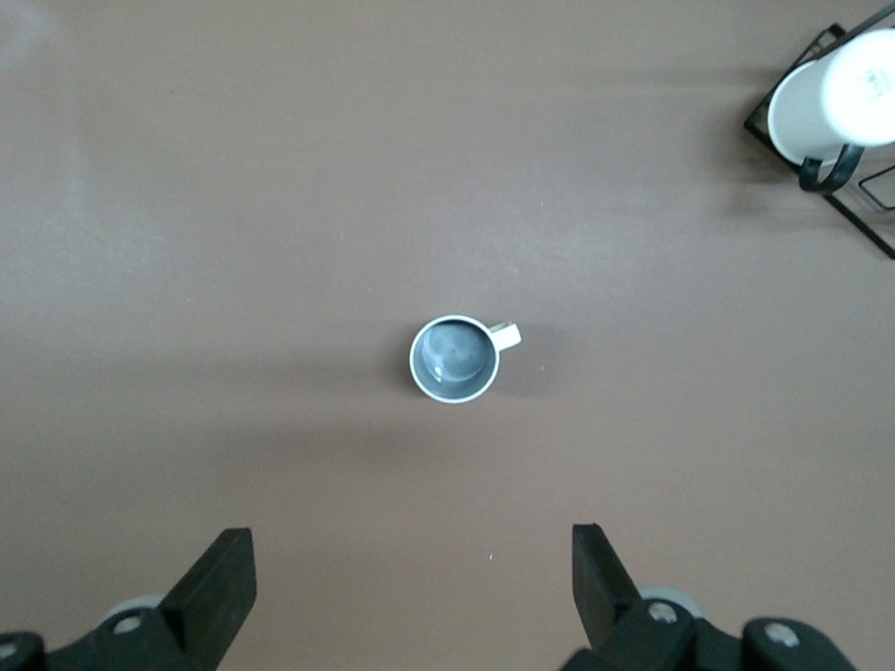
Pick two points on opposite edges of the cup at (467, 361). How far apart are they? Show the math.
True size: about 9.1 cm
Endpoints: (410, 352), (498, 366)
Size in the image = sqrt((498 - 410)^2 + (366 - 352)^2) = 89 px
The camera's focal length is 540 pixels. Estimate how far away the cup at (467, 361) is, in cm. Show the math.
Depth = focal length * true size / size in the image = 540 * 9.1 / 89 = 55.2 cm
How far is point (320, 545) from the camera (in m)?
0.625
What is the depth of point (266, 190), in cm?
59.2
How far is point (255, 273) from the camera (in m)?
0.600
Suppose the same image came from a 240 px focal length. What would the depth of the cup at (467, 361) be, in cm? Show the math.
Depth = focal length * true size / size in the image = 240 * 9.1 / 89 = 24.5 cm
